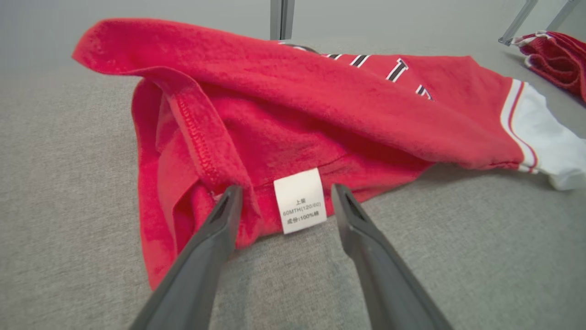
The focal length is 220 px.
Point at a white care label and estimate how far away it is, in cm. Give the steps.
Pixel: (300, 200)
Edges: (295, 174), (306, 227)
Apparent size = √((306 − 295)² + (227 − 174)²) = 54 px
Real size ≈ 2.9 cm
Distance = focal length × real size ÷ apparent size = 220 × 2.9 ÷ 54 = 11.8 cm
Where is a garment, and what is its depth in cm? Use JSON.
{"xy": [293, 105], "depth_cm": 11.2}
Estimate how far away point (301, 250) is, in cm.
13.0
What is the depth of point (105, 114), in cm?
19.0
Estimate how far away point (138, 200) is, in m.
0.13
